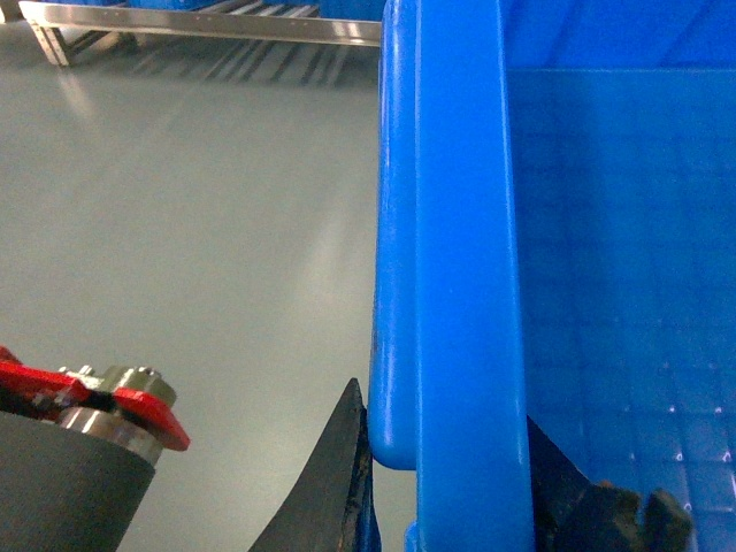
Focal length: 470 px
depth of the spot at x=685, y=162
Measure in centimetres. A rough figure will do. Leave out the unit. -> 25
Say how far the spot at x=360, y=482 is from the spot at x=683, y=307. Measure in centimetres. A rough figure will do. Leave out the unit. -> 23
Give the depth of the spot at x=459, y=182 relative to the camera. Measure in centimetres. A rough figure will do. Leave out the unit. -> 7
What is the distance between the camera and the spot at x=550, y=22, in centimetres? A rough figure will do. Leave out the unit. -> 24
Which has more distance from the camera: the spot at x=360, y=482 or the spot at x=648, y=398? -> spot at x=648, y=398
Estimate the distance between the camera and the spot at x=569, y=375. Measure in centimetres. A rough figure will do. Leave out the unit. -> 22
What depth would a depth sensor at the camera report for the spot at x=683, y=307, in centimetres? A rough figure will do. Leave out the unit. -> 23
